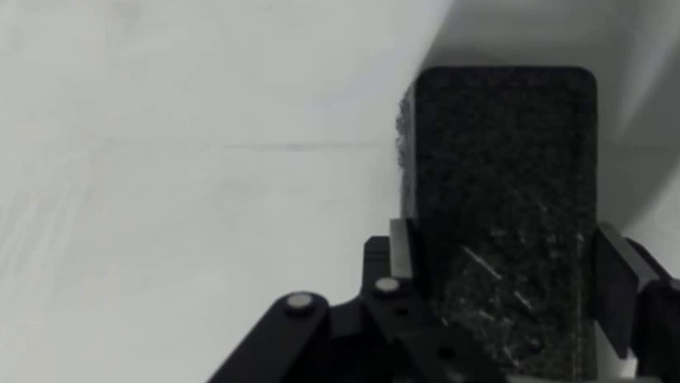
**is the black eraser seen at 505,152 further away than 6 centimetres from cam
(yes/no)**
yes

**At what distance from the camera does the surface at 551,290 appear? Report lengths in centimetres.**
14.9

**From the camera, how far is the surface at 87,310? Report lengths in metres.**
0.198

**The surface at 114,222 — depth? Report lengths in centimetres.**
19.5

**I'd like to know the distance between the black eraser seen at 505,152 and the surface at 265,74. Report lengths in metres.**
0.083

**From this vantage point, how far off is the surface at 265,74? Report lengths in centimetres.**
18.5

